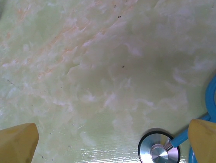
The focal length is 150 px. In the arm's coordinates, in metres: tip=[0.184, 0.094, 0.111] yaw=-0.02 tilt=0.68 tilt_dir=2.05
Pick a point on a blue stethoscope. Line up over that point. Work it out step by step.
Blue stethoscope: pixel (159, 152)
Going straight down, the gripper lands at: (142, 110)
Offset right in the image ≈ 0.018 m
Offset up in the image ≈ -0.043 m
Image right, in the arm's axes = (cos(yaw), sin(yaw)) = (cos(-0.02), sin(-0.02)) = (1.000, -0.020)
Image up, in the arm's axes = (-sin(yaw), cos(yaw)) = (0.020, 1.000)
Move = offset right · image right + offset up · image up = 0.018 · (1.000, -0.020) + (-0.043) · (0.020, 1.000) = (0.017, -0.043) m
Target = tip + move = (0.184, 0.094) + (0.017, -0.043) = (0.201, 0.051) m
Length of the move = √(0.017² + (-0.043)²) = 0.046 m
Already lined up (within 0.02 m)? 0.046 ≥ 0.02, so no
